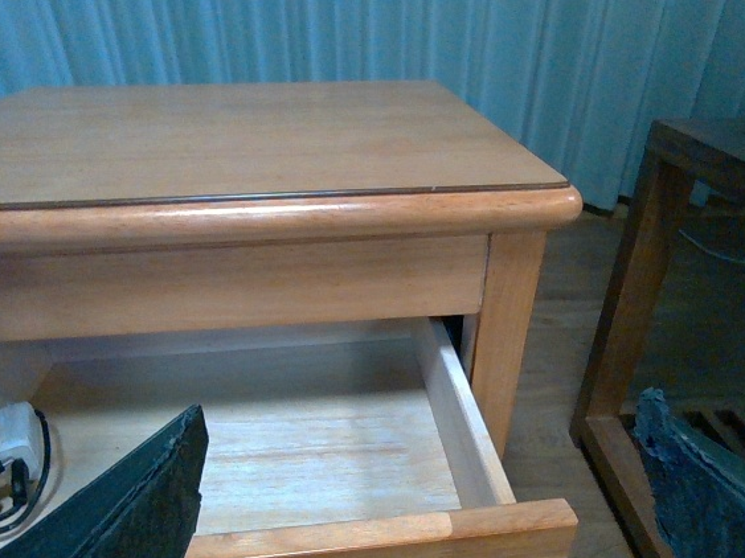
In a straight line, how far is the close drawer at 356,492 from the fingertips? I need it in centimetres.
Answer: 29.2 centimeters.
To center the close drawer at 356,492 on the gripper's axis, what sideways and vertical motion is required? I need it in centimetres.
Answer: Left: 1.8 centimeters, down: 23.2 centimeters.
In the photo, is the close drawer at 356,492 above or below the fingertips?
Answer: Below.
